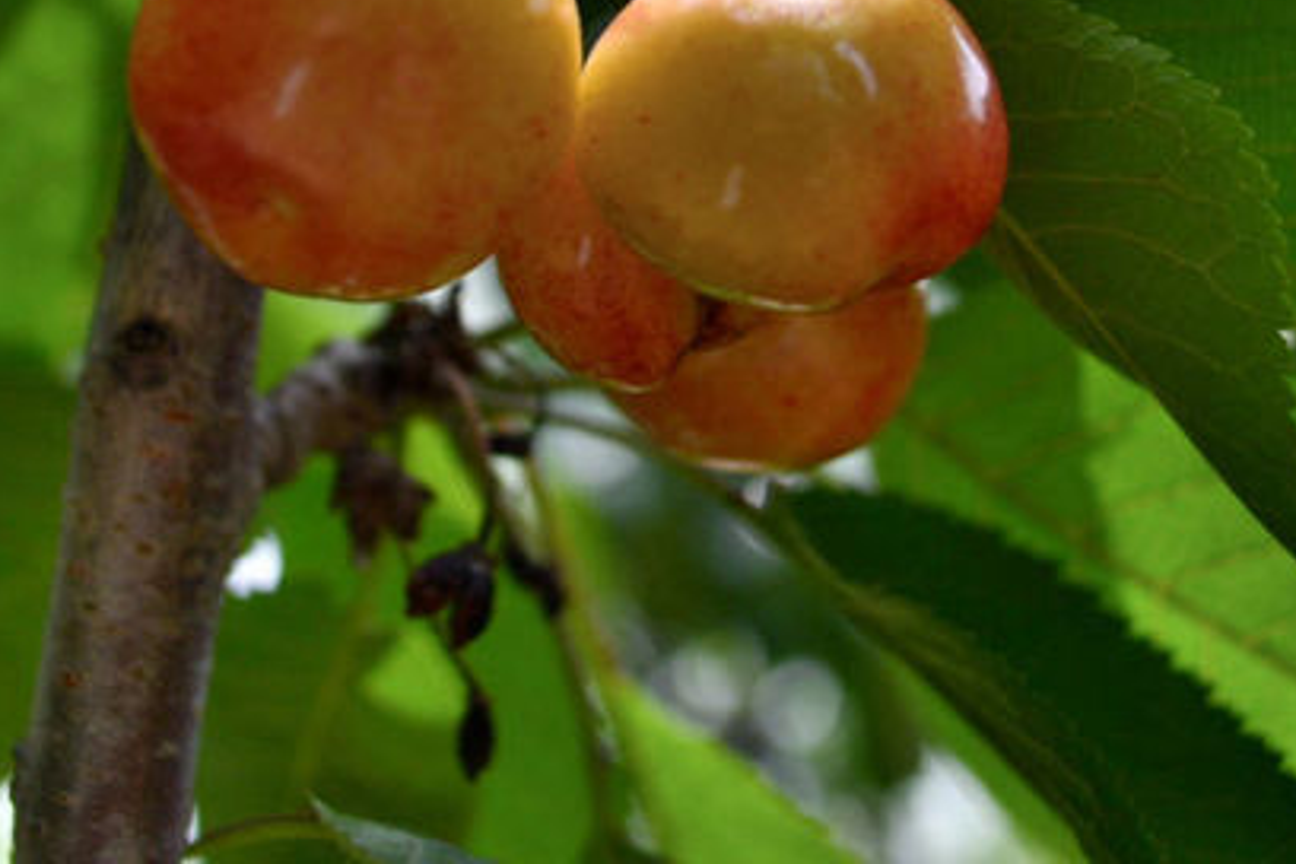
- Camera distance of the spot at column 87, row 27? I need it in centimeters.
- 28 centimeters
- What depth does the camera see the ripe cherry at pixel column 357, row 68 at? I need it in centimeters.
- 15 centimeters
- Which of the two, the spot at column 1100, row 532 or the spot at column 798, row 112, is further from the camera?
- the spot at column 1100, row 532
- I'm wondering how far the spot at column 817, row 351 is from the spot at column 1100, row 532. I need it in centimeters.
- 6 centimeters
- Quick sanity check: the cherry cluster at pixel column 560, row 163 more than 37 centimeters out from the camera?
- no
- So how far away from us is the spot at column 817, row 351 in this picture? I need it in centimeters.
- 18 centimeters
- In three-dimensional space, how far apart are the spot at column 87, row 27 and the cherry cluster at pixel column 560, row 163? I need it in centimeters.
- 12 centimeters
